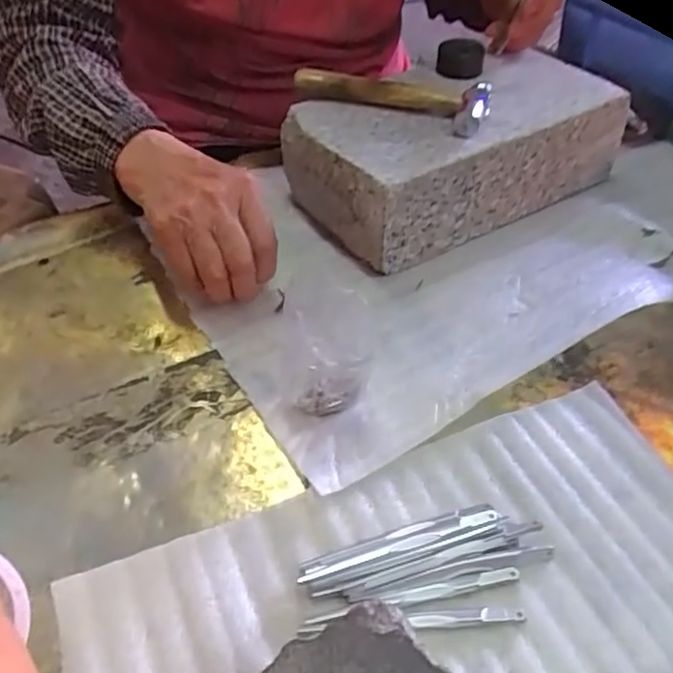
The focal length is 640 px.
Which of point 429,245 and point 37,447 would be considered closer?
point 37,447

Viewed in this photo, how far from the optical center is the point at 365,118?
0.48 metres

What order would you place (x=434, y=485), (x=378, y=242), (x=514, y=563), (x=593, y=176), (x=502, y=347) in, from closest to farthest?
(x=514, y=563)
(x=434, y=485)
(x=502, y=347)
(x=378, y=242)
(x=593, y=176)

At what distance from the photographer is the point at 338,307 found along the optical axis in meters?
0.44

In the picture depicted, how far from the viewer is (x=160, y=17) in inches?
26.43

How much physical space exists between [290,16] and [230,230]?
33.7 cm

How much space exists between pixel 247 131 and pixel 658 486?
0.54 meters

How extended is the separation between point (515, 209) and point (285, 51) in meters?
0.33

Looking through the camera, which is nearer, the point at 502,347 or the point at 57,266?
the point at 502,347

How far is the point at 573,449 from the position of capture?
357 mm

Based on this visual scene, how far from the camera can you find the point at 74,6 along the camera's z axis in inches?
20.98

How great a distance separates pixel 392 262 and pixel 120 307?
0.20 meters

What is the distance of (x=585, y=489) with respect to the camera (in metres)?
0.34

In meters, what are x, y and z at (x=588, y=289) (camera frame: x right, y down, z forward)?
(0.172, -0.032, 0.434)

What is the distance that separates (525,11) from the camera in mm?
503

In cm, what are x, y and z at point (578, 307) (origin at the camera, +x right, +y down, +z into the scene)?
(15.9, -1.9, 41.7)

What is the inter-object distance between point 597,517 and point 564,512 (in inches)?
0.65

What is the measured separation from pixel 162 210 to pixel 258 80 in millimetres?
331

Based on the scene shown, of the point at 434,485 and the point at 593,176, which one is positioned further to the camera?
the point at 593,176

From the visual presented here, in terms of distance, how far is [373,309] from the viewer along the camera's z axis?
0.44 meters

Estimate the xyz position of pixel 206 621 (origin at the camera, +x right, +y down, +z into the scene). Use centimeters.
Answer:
(-6.1, 13.3, 29.6)

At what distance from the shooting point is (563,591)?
30.1 centimetres

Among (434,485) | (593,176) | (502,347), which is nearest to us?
(434,485)
